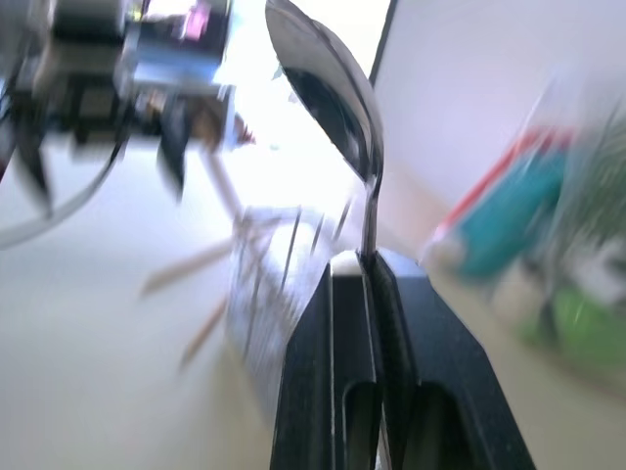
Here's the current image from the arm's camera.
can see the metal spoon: Yes.
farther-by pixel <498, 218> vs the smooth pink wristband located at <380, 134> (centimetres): Not in frame.
